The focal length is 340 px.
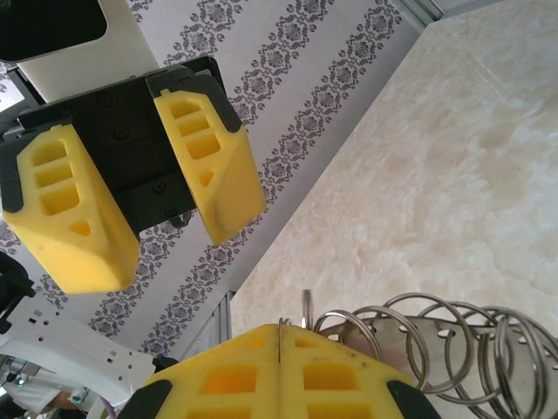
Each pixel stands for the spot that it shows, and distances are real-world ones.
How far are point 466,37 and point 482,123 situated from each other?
212mm

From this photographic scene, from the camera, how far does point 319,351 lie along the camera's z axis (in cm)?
7.5

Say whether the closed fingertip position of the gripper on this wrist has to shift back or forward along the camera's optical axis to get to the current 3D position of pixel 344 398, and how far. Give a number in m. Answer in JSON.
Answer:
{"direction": "back", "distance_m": 0.034}

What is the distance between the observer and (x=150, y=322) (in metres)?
0.822

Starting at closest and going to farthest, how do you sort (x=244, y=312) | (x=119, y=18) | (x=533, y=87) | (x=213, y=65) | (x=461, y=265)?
1. (x=119, y=18)
2. (x=213, y=65)
3. (x=461, y=265)
4. (x=533, y=87)
5. (x=244, y=312)

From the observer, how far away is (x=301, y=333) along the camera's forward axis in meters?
0.084

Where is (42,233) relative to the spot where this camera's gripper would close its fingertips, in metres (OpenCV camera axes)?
(-0.068, -0.030, 0.003)

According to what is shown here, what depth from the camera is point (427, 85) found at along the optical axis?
53.8cm

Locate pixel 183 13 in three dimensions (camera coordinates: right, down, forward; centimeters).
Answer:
(-17.5, -36.5, 62.2)

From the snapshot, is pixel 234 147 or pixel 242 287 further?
pixel 242 287

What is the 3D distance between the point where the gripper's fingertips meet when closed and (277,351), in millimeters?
19

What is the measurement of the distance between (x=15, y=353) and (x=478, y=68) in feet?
2.213

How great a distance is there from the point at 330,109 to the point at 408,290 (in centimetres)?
47.6

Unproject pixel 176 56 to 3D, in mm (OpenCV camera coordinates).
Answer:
(-194, -296, 643)

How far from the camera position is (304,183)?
0.770 m

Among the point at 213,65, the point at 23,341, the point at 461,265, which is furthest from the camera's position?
the point at 23,341

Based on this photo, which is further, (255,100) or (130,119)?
(255,100)

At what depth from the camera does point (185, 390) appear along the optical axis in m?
0.061

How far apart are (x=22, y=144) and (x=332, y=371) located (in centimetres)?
12.5

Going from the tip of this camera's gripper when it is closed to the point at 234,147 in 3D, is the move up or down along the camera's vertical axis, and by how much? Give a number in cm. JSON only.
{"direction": "up", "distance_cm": 5.7}

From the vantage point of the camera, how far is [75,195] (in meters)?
0.108

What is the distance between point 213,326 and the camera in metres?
0.784

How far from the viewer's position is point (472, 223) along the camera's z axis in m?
0.332

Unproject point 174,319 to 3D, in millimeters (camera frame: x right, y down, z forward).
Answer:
(-253, 256, 828)

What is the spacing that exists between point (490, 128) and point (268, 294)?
0.434m

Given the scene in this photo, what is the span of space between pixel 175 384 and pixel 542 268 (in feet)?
0.959

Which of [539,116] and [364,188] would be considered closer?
[539,116]
